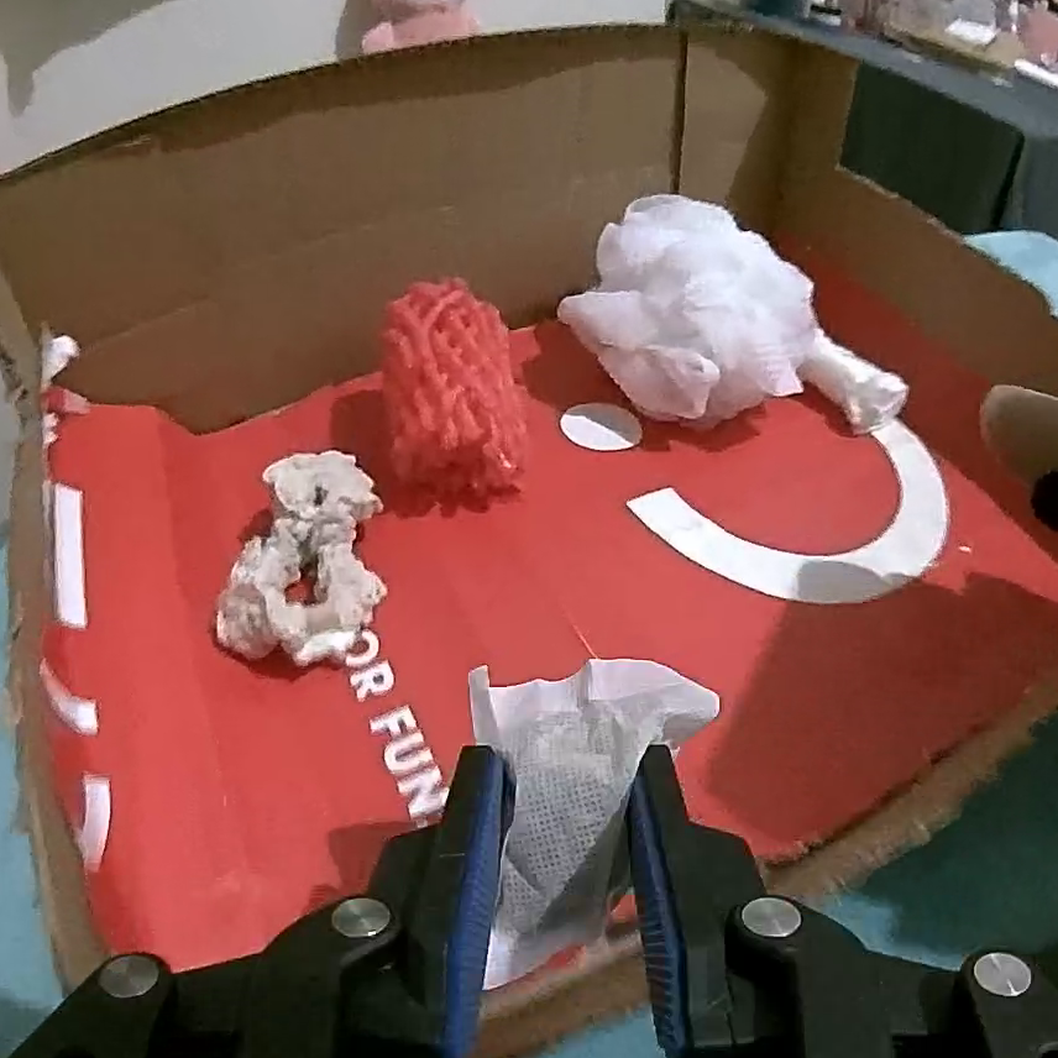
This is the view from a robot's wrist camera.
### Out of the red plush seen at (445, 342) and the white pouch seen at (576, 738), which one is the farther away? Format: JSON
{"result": "red plush"}

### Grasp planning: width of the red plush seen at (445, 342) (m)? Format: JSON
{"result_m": 0.043}

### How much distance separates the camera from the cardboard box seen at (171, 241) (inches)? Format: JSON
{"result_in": 9.0}

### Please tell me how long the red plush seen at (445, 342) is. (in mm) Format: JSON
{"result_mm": 76}

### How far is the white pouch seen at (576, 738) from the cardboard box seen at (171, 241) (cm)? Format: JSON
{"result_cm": 23.2}

